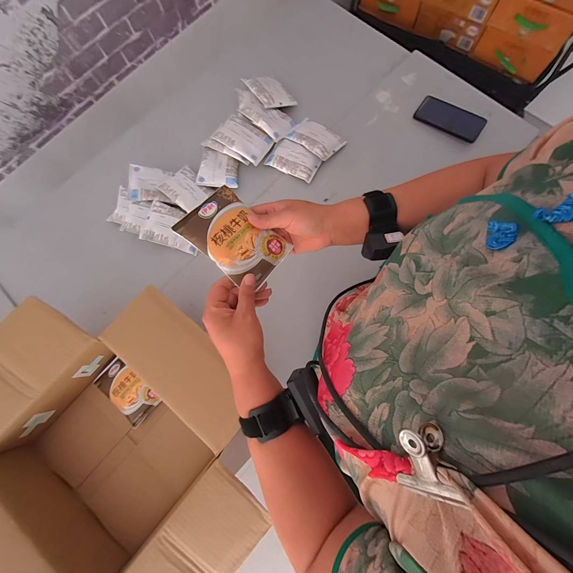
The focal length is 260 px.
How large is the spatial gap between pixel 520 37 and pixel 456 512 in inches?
59.75

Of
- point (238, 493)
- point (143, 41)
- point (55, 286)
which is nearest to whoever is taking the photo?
point (238, 493)

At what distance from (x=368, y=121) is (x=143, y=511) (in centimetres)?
100.8

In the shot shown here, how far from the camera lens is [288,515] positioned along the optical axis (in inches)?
10.46

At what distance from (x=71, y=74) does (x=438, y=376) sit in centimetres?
110.5

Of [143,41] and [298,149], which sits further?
[143,41]

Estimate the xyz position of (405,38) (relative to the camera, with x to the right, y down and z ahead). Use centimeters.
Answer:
(51.1, -106.3, 112.8)

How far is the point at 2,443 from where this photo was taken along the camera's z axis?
448mm

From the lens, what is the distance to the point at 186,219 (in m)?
0.332

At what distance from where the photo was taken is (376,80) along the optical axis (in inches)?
28.21

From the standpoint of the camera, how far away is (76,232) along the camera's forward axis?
63.9 centimetres

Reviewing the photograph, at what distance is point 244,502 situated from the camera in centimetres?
42.4

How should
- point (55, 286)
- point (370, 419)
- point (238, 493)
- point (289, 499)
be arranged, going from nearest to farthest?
point (370, 419)
point (289, 499)
point (238, 493)
point (55, 286)

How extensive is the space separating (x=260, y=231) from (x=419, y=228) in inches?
7.48

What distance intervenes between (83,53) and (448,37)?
4.451 feet

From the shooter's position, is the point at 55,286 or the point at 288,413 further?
the point at 55,286

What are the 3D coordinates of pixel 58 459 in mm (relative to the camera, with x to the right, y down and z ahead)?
(-445, 337, 514)

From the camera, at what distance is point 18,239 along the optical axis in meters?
0.639

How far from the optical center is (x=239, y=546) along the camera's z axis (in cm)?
41.7

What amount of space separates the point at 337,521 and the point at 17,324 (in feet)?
1.838

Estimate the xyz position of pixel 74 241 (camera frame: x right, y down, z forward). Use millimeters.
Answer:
(-508, -108, 632)

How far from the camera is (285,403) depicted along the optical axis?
305 millimetres

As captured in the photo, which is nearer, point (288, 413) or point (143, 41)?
point (288, 413)
